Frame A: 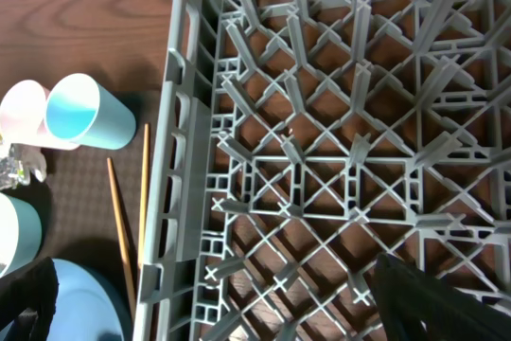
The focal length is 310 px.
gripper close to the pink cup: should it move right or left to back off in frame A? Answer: Right
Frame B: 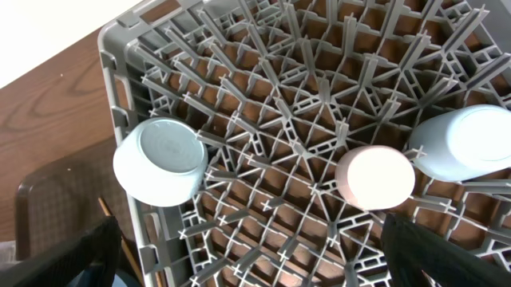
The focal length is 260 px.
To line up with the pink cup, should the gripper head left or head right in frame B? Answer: Right
